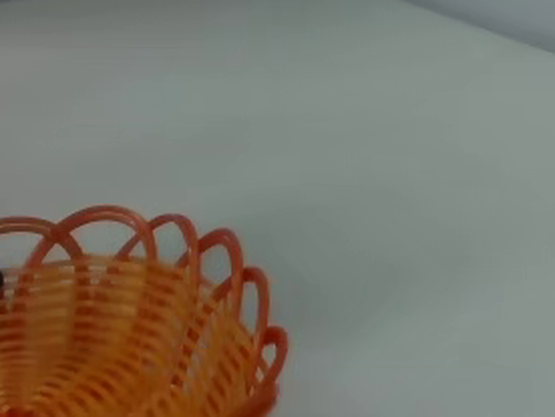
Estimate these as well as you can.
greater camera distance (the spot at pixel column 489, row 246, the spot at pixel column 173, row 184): the spot at pixel column 173, row 184
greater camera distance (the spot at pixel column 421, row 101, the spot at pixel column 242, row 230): the spot at pixel column 421, row 101
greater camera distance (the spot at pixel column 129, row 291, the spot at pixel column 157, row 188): the spot at pixel column 157, row 188
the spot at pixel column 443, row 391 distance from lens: 386 millimetres
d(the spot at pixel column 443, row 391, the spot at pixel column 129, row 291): 105 millimetres
